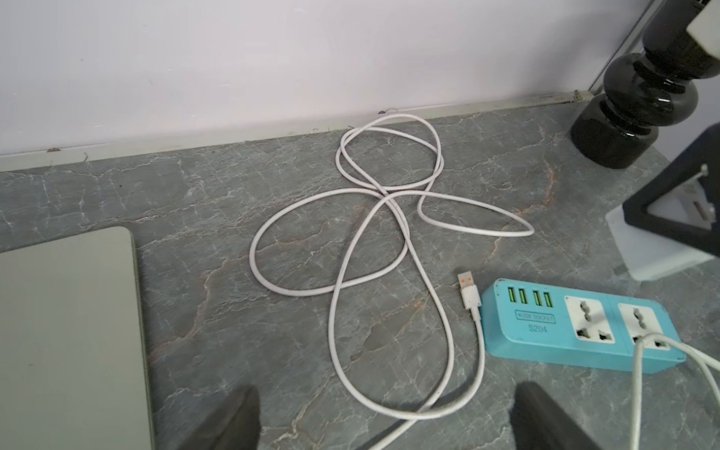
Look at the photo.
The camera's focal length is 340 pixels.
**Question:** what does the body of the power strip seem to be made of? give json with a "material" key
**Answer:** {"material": "plastic"}

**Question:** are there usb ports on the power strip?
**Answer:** yes, there are

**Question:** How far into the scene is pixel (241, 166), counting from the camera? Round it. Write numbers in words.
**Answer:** Thirty-four centimetres

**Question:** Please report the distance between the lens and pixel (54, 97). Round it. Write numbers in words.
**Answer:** Thirty centimetres

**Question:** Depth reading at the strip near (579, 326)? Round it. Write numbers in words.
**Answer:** Twenty-six centimetres

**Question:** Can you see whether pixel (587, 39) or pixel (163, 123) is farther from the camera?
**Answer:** Pixel (587, 39)

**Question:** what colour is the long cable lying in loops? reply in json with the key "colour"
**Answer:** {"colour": "white"}

